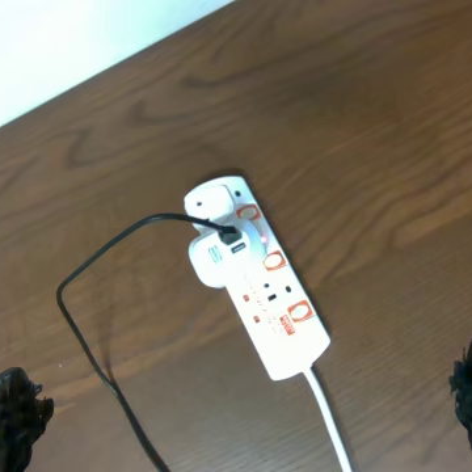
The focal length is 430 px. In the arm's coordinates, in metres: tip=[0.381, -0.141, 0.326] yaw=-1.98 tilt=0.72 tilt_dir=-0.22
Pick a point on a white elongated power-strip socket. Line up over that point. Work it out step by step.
White elongated power-strip socket: pixel (286, 332)
Where the gripper would land: (288, 362)
Offset right in the picture ≈ -0.001 m
Offset up in the picture ≈ 0.027 m
Picture right, in the arm's axes = (cos(yaw), sin(yaw)) = (cos(-1.98), sin(-1.98)) = (-0.398, -0.917)
Picture up, in the arm's axes = (-sin(yaw), cos(yaw)) = (0.917, -0.398)
Move = offset right * picture right + offset up * picture up = -0.001 * (-0.398, -0.917) + 0.027 * (0.917, -0.398) = (0.025, -0.010) m
New position = tip + move = (0.381, -0.141) + (0.025, -0.010) = (0.406, -0.151) m
Distance to move = sqrt(0.025^2 + (-0.010)^2) = 0.027 m
Lined up before the move (within 0.02 m)? 0.027 >= 0.02, so no
